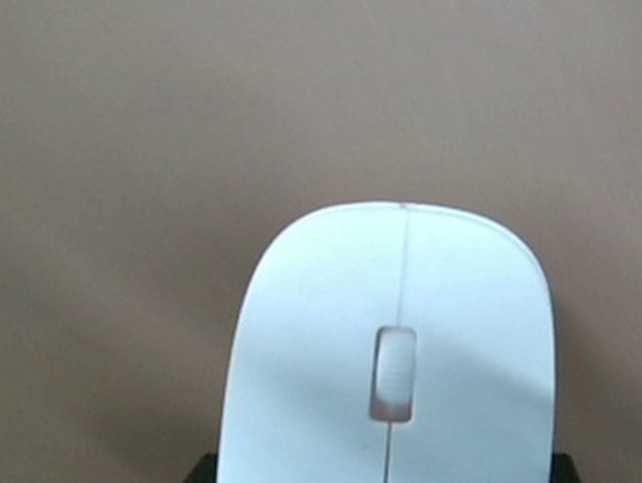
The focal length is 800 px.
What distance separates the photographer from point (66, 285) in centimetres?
24.4

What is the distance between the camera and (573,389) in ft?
0.718

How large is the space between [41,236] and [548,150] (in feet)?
0.484

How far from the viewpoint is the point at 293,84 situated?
222mm

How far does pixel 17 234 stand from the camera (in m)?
0.244

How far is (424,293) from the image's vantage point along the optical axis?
0.138 meters

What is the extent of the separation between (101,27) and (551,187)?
134 millimetres

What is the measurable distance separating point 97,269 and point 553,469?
0.486 feet

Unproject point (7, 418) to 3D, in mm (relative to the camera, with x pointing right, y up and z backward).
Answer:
(-92, -52, -253)

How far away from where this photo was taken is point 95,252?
0.240 metres

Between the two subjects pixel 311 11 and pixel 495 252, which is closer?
pixel 495 252

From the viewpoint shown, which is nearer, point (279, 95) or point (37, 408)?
point (279, 95)

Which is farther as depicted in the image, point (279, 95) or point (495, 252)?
point (279, 95)

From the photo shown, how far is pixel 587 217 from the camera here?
0.693ft

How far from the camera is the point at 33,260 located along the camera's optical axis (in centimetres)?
24.4

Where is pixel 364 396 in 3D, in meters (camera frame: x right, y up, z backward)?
(0.008, -0.026, -0.138)

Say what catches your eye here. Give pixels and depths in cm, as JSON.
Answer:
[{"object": "mouse", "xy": [389, 441], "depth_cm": 13.7}]

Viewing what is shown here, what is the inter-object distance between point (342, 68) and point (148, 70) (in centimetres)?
5.5
